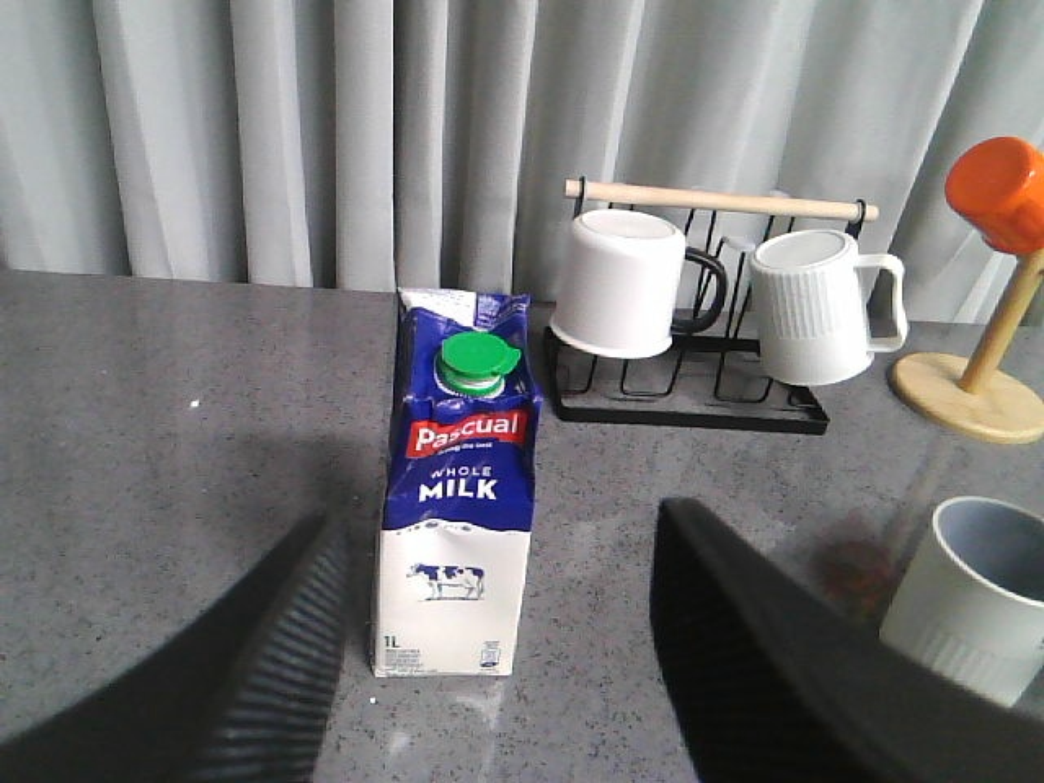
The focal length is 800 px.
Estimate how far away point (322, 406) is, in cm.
62.5
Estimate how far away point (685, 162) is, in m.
0.766
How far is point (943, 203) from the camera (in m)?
0.785
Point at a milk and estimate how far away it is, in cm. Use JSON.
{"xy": [457, 506], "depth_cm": 37.5}
